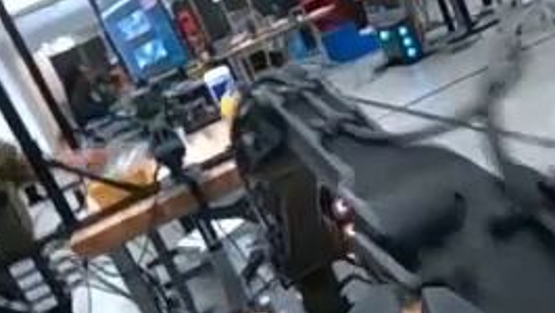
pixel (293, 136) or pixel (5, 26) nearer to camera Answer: pixel (293, 136)
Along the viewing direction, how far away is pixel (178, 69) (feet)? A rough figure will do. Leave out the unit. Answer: 11
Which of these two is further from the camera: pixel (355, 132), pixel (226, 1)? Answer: pixel (226, 1)
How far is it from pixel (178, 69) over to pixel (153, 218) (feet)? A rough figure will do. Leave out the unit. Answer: 5
